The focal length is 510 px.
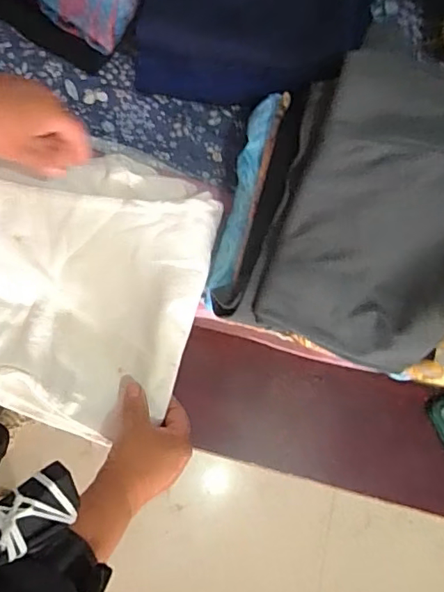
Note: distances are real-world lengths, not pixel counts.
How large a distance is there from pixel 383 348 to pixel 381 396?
0.354 ft

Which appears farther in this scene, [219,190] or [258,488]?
[258,488]

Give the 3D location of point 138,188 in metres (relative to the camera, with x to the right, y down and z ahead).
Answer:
(-0.088, -0.112, 0.514)

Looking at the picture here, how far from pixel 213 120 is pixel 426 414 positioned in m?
0.38

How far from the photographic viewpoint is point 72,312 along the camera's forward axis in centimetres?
50.3

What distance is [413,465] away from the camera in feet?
1.79

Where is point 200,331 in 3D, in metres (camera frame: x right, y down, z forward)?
(-0.026, 0.036, 0.539)

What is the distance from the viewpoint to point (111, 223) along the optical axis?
1.654 feet

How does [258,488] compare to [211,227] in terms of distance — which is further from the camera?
[258,488]

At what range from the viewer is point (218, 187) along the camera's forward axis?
563 millimetres

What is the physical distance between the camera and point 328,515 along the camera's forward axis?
46.31 inches

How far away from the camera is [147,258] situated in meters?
0.50

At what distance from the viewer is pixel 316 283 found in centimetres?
45.2

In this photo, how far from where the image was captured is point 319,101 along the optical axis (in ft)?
1.54

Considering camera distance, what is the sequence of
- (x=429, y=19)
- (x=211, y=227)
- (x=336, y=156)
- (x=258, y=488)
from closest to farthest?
(x=336, y=156) < (x=211, y=227) < (x=429, y=19) < (x=258, y=488)

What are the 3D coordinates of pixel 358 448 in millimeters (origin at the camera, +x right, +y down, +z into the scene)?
(126, 146, 531)

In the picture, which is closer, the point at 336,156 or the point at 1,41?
the point at 336,156

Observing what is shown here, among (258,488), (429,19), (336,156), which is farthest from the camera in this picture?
(258,488)

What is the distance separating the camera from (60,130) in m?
0.38

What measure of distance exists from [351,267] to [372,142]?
104 millimetres

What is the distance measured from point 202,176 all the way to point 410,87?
209mm

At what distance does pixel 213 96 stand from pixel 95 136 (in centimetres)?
13.5

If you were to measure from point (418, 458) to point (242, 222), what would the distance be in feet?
0.95
